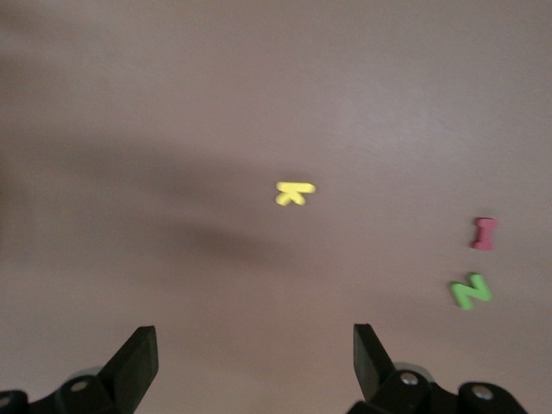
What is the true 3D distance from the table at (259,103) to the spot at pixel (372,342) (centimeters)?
Around 24.8 cm, point to point.
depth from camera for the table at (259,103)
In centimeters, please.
Around 31.6 cm.
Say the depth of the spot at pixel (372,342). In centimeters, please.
Roughly 12.6 cm.
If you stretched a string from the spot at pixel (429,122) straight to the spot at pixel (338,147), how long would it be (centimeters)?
It comes to 8.8 cm.
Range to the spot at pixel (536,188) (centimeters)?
Roughly 31.9 cm from the viewpoint.
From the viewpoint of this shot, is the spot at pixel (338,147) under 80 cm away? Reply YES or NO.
YES
